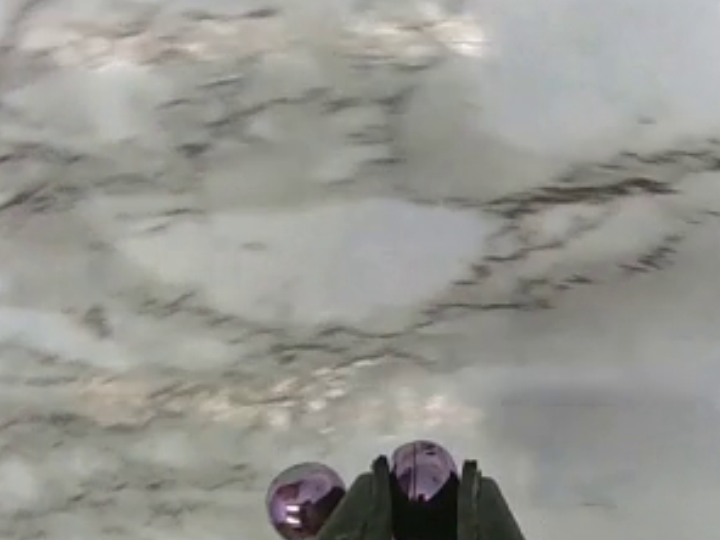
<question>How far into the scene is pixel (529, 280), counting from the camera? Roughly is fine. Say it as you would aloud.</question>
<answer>seven inches</answer>
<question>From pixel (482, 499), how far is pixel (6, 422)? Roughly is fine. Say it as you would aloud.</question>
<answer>five inches</answer>
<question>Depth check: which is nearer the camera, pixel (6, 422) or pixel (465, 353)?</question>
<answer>pixel (465, 353)</answer>
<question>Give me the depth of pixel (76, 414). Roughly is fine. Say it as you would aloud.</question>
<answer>eight inches</answer>
